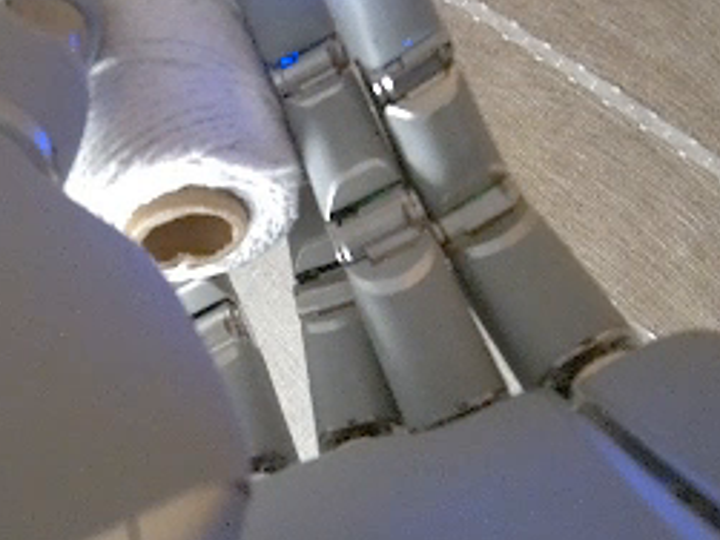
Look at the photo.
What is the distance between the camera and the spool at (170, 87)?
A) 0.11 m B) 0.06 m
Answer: A
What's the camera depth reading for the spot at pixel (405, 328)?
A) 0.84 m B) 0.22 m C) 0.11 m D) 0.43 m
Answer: C
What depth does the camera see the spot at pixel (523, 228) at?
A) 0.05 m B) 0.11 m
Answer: B
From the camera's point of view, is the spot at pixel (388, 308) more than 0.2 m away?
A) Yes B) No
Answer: B
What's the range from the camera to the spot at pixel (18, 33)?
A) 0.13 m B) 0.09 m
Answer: B
